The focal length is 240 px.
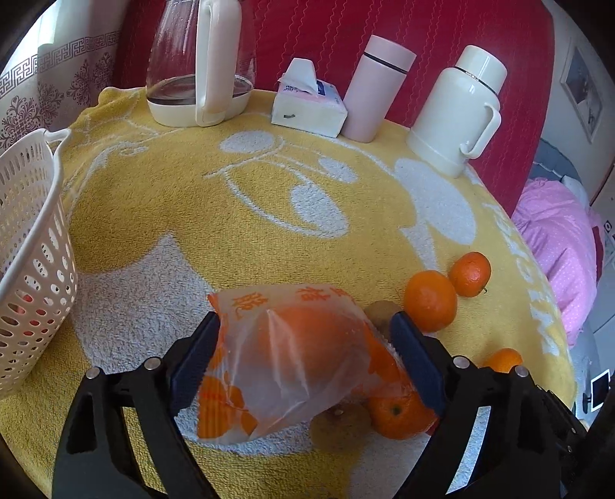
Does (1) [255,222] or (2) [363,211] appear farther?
(2) [363,211]

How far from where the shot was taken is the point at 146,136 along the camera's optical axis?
204mm

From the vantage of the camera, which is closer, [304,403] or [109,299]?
[304,403]

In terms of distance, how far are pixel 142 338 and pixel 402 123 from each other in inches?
33.02

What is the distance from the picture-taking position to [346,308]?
0.093m

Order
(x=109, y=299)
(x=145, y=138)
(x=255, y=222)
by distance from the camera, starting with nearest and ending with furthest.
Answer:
(x=109, y=299)
(x=255, y=222)
(x=145, y=138)

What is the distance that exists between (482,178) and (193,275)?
105.4 cm

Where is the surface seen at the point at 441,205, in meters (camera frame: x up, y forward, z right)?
(0.057, 0.253, 0.168)

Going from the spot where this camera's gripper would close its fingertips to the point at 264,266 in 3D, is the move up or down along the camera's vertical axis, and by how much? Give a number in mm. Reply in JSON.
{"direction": "up", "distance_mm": 25}

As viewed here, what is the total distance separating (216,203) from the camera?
164 millimetres

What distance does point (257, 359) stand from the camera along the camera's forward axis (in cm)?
7.2

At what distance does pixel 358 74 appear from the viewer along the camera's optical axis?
0.794 ft

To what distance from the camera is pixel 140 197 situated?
14.8 cm

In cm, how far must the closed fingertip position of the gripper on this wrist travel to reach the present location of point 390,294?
6.8

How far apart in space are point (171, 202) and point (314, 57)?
24.41 inches

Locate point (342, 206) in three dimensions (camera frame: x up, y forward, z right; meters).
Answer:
(0.039, 0.198, 0.032)

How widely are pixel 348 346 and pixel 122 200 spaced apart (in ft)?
0.612

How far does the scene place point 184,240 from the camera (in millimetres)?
141

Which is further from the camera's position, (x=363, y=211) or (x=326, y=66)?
(x=326, y=66)

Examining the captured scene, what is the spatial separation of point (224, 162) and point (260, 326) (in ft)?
0.532

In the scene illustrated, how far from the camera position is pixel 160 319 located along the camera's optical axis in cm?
10.8

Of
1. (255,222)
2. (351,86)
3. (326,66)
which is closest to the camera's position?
(255,222)

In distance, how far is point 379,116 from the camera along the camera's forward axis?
28.2 centimetres

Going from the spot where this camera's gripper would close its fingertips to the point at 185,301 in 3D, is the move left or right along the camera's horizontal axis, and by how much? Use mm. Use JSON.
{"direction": "left", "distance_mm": 67}

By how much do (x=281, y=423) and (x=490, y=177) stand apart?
3.622ft

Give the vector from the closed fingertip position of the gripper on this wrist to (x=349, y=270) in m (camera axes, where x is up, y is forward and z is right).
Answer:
(0.021, 0.032, 0.032)

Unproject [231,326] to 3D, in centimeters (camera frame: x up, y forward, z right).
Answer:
(-2.9, 8.6, -2.9)
